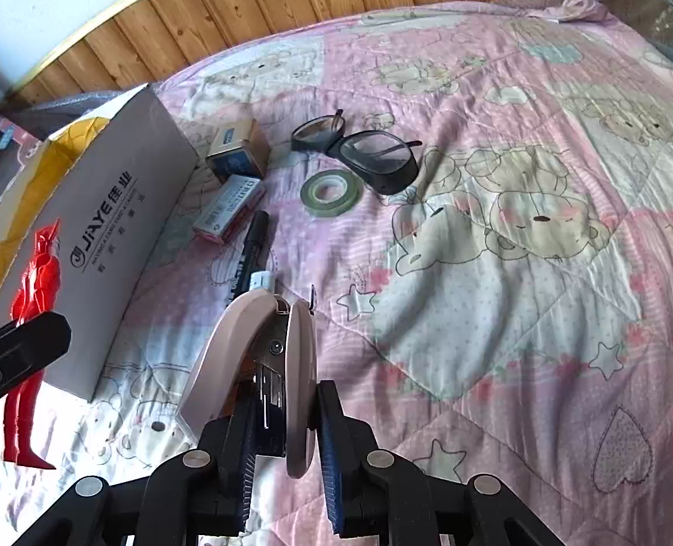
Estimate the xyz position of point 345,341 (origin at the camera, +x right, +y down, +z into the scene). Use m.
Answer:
(0.006, 0.043, 0.222)

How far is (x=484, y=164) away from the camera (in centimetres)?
27.9

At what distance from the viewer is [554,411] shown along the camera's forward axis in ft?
0.542

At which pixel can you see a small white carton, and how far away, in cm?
(230, 212), 30.0 cm

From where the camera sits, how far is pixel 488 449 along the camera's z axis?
0.165 metres

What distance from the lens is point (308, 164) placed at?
33.3 centimetres

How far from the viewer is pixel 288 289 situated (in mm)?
257

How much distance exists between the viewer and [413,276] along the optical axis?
0.235 m

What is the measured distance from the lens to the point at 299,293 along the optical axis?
0.831 feet

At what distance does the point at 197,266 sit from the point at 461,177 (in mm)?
239

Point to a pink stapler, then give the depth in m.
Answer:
(259, 356), 0.107 m

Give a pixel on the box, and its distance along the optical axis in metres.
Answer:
(115, 241), 0.276 metres

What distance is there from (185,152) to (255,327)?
34.2 centimetres

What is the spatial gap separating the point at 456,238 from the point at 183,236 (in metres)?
0.249

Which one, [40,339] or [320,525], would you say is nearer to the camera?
[40,339]

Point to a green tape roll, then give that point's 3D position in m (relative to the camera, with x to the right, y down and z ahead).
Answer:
(329, 192), at (-0.005, -0.069, 0.297)

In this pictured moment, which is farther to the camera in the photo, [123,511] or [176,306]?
[176,306]

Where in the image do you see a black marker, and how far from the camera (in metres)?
[253,246], 0.277 metres

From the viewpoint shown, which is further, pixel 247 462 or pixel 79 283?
pixel 79 283

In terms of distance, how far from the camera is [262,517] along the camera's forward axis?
0.556 feet

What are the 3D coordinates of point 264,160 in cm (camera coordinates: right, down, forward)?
(-7.0, -11.5, 34.3)

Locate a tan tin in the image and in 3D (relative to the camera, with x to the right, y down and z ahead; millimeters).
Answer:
(239, 149), at (-87, -117, 308)

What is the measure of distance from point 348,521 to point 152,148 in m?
0.365
